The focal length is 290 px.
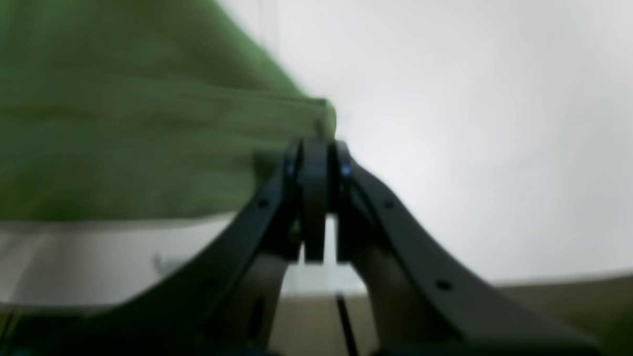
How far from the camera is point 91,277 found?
183mm

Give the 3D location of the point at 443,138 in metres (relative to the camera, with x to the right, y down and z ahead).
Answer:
(0.077, -0.024, 0.173)

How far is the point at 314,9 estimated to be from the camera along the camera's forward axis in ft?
0.468

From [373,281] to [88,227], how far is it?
0.173 metres

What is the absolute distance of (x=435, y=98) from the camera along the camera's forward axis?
6.46 inches

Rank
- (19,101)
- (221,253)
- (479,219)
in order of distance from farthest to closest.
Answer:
(479,219) → (19,101) → (221,253)

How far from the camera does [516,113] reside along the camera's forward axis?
17.2 cm

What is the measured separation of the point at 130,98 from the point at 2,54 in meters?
0.054

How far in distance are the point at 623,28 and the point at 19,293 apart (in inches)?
15.71

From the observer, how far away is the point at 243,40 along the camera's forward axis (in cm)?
14.2

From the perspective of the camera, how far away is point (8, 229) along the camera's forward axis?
0.166m

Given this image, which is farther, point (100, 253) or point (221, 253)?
point (100, 253)

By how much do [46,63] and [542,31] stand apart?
0.251 meters

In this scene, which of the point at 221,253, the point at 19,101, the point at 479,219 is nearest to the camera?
the point at 221,253

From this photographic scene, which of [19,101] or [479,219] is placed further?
[479,219]

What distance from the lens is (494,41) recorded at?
0.512 ft

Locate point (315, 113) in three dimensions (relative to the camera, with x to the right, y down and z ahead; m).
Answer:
(0.000, -0.034, 0.155)

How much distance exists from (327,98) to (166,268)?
0.477 feet

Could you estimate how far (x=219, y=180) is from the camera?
0.158 meters

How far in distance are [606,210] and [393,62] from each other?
0.651ft

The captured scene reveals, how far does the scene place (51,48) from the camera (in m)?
0.130

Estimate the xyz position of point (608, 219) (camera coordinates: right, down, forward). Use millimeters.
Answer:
(217, 31, 206)

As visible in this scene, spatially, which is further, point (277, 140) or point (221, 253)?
point (277, 140)
